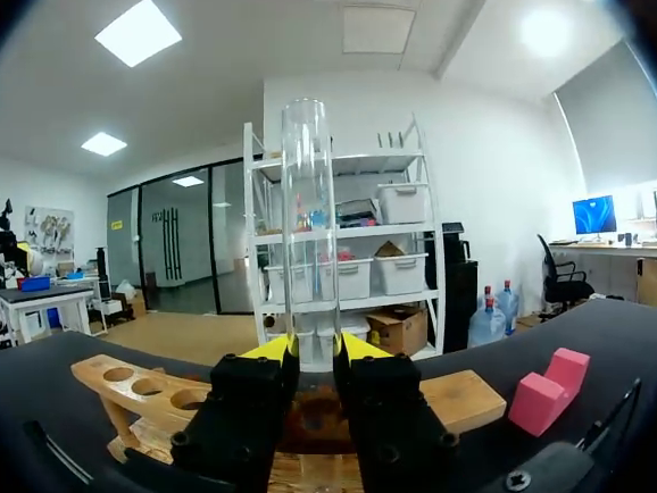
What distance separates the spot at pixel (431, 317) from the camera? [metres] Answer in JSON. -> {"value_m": 1.50}
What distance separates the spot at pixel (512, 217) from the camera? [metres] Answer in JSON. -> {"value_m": 1.75}
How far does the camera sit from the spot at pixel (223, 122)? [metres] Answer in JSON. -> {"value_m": 2.69}
